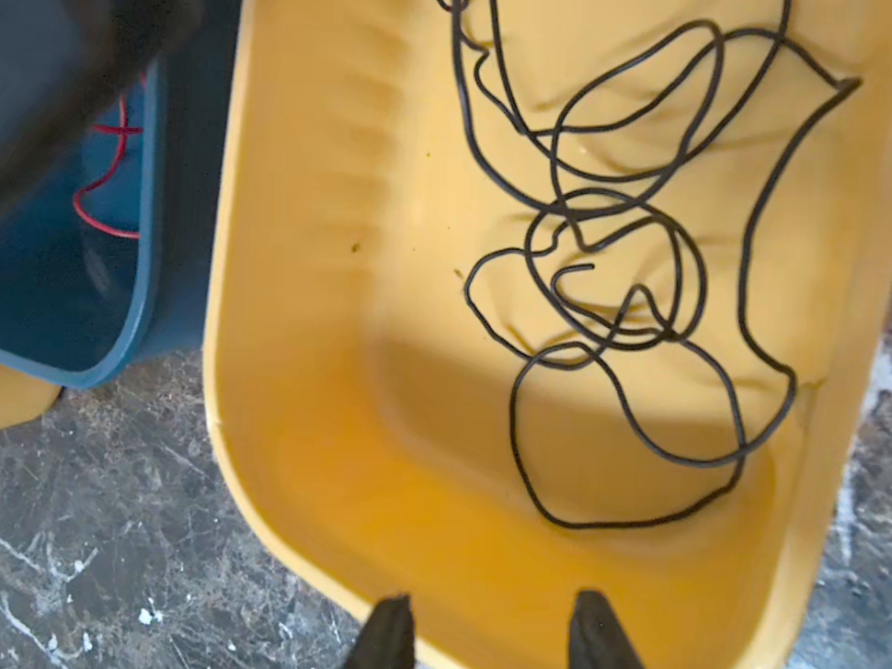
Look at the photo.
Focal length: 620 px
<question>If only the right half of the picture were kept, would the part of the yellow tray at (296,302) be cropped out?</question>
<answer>yes</answer>
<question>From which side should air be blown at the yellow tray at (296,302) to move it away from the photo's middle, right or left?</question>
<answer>right</answer>
